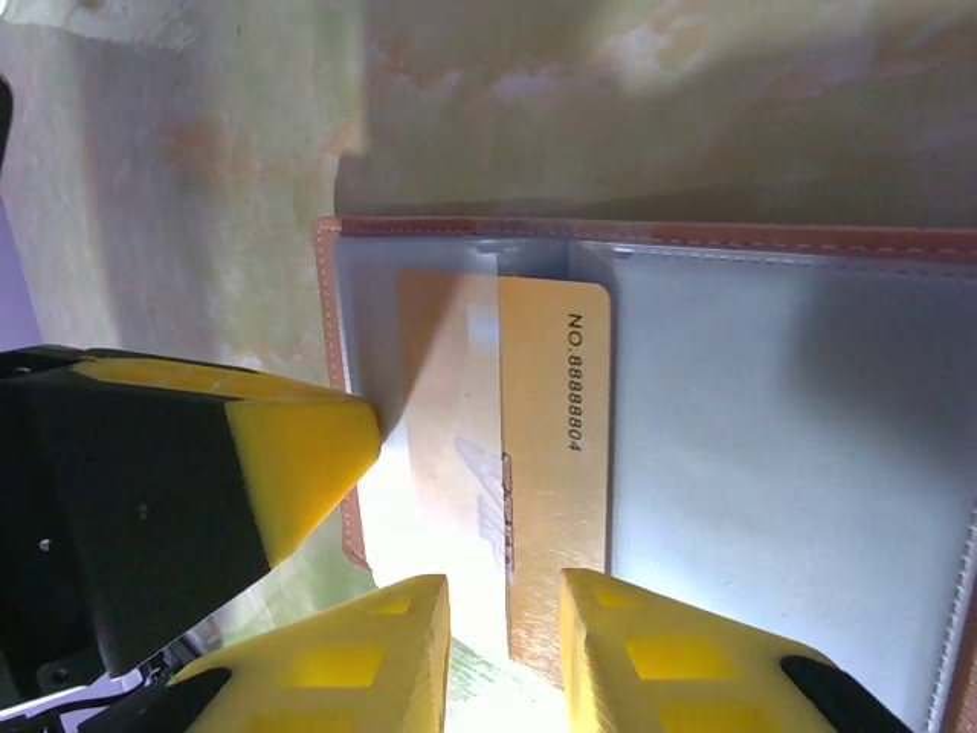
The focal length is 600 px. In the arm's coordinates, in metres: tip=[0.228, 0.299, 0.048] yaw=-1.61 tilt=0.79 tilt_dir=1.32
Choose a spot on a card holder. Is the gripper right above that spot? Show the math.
Card holder: pixel (796, 420)
Where the gripper would land: (606, 529)
Offset right in the image ≈ 0.030 m
Offset up in the image ≈ 0.028 m
Image right, in the arm's axes = (cos(yaw), sin(yaw)) = (cos(-1.61), sin(-1.61)) = (-0.039, -0.999)
Image up, in the arm's axes = (-sin(yaw), cos(yaw)) = (0.999, -0.039)
Move = offset right · image right + offset up · image up = 0.030 · (-0.039, -0.999) + 0.028 · (0.999, -0.039) = (0.027, -0.031) m
New position = tip + move = (0.228, 0.299) + (0.027, -0.031) = (0.255, 0.268) m
Distance to move = √(0.027² + (-0.031)²) = 0.041 m
Lined up (within 0.02 m)? 0.041 ≥ 0.02, so no
